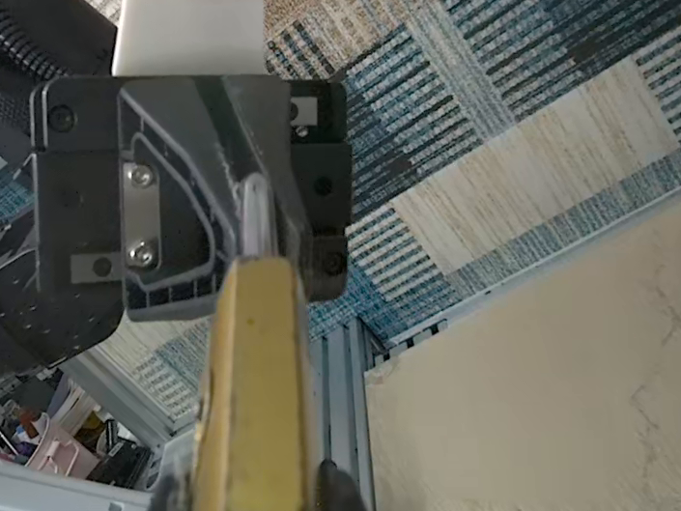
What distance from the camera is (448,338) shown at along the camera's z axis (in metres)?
0.67

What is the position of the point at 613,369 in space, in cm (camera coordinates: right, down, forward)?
(20.2, 7.5, 54.7)

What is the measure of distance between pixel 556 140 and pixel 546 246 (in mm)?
116

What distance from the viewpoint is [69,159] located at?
18.9cm

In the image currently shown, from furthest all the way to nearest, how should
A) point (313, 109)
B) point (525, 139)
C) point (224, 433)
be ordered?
point (525, 139) → point (313, 109) → point (224, 433)

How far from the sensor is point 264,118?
0.16 m

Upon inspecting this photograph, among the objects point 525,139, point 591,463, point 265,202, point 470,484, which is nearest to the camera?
point 265,202

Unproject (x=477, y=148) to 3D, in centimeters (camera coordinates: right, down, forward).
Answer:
(13.1, -10.2, 65.6)

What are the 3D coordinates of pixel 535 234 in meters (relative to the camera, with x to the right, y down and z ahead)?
(0.197, -0.026, 0.713)

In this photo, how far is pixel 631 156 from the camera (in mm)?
663

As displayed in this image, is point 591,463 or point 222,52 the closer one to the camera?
point 222,52

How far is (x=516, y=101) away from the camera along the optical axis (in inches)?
24.75

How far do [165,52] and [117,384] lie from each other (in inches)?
27.52

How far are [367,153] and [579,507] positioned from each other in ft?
1.06

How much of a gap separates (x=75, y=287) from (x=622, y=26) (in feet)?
1.80

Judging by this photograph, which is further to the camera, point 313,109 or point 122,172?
point 313,109

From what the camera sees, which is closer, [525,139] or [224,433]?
[224,433]

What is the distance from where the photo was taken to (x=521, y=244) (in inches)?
28.32

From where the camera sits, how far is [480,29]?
587 millimetres

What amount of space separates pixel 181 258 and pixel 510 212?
56.3 centimetres

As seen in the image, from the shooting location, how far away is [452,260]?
730 millimetres

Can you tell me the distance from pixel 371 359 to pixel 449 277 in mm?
119

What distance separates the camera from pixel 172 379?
2.675 ft
